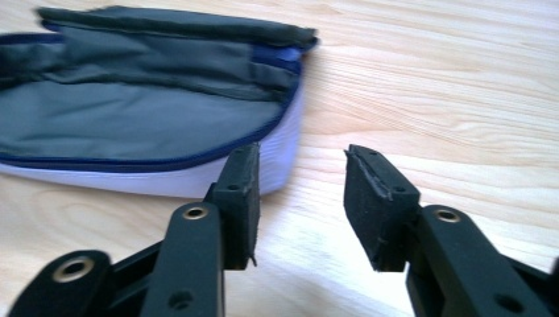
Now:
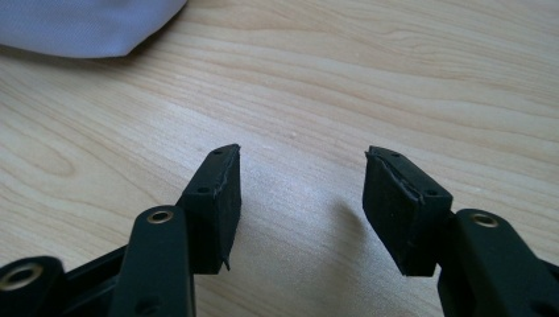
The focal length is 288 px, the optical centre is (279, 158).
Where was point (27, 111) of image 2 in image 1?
hidden
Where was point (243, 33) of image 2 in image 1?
[330, 138]
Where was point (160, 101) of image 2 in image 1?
[279, 210]
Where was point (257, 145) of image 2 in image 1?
hidden
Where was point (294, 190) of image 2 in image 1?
hidden
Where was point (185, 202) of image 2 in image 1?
on the gripper
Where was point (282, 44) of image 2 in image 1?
[367, 145]
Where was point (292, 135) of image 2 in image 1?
hidden
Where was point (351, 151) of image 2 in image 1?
hidden
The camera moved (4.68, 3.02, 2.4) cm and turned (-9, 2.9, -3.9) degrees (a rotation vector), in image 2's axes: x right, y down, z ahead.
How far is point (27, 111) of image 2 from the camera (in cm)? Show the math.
In image 1: hidden, so can't triangulate
Depth ≈ 12.6 cm
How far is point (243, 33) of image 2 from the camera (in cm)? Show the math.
In image 1: (330, 138)
Lens distortion: small
Without the rotation = (330, 138) rotated by (9, -2.9, 3.9) degrees = (319, 95)
Disparity in x = 319 - 243 = 76 px
Pixels from centre = 319 - 279 = 40 px
Depth = (focal length * move right - pixels from centre * move ahead) / disparity = (288 * 4.68 - 40 * 2.4) / 76 = (1347.84 - 96) / 76 = 1251.84 / 76 = 16.5 cm
